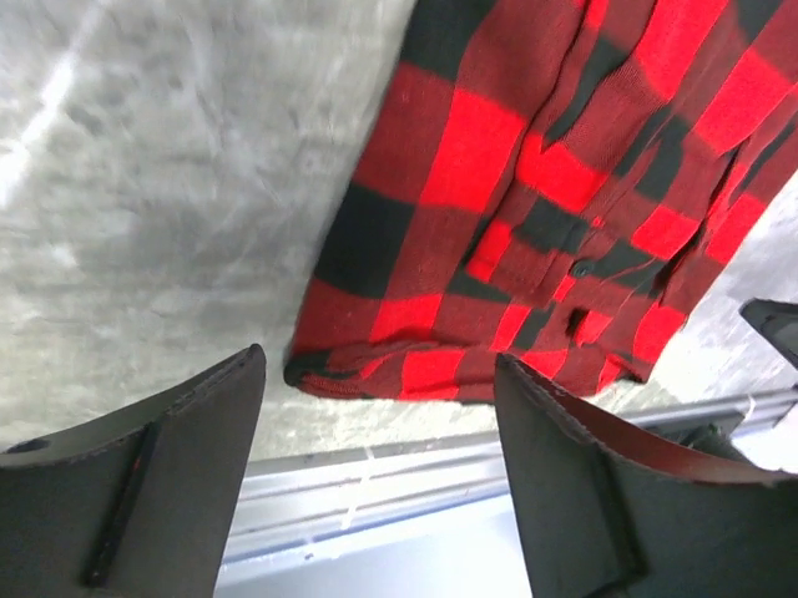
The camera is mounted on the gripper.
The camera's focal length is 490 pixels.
[request] Before grasping the dark button, should you move the gripper right? Return a boolean.
[reply] true
[request] In this wrist-cam shot, is the plaid shirt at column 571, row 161 right of the fingers? Return a boolean.
[reply] true
